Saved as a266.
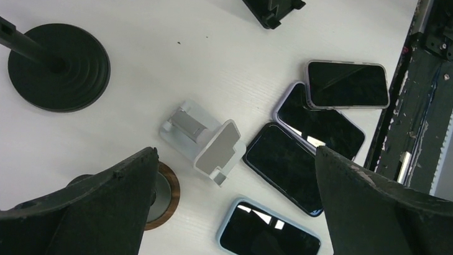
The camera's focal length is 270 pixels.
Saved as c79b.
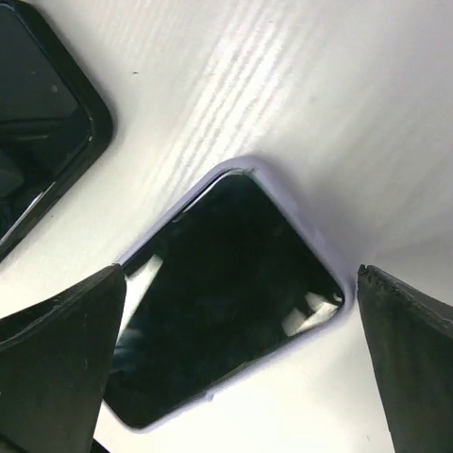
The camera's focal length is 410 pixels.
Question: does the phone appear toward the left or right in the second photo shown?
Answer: left

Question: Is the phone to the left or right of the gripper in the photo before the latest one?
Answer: right

